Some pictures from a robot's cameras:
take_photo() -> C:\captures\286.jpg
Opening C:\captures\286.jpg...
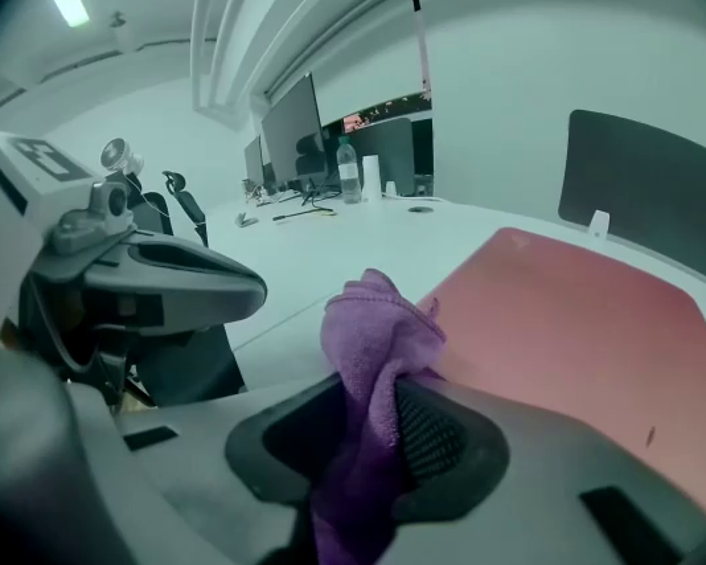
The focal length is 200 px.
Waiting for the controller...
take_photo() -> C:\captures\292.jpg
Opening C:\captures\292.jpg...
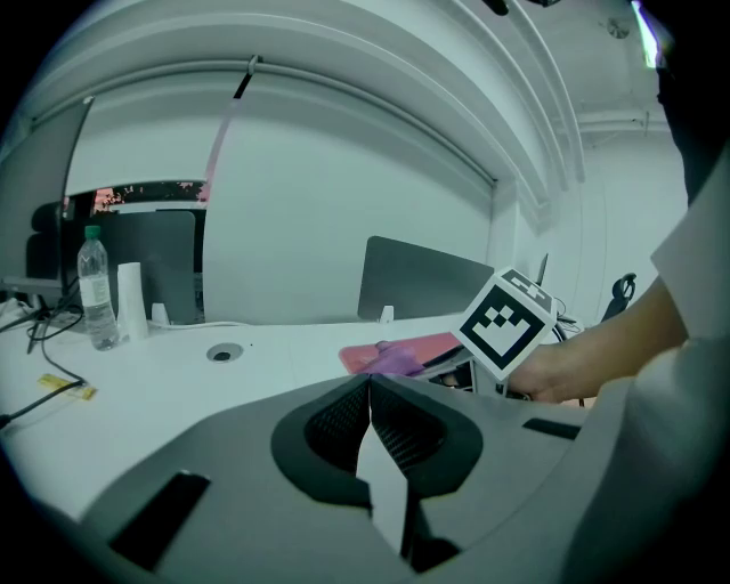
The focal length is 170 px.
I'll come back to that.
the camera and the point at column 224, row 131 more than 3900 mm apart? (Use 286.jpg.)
no
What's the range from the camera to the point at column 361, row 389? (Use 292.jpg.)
Somewhere near 89 mm.
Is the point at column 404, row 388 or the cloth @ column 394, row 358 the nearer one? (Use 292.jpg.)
Should be the point at column 404, row 388.
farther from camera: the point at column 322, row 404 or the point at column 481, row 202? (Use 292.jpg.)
The farther one is the point at column 481, row 202.
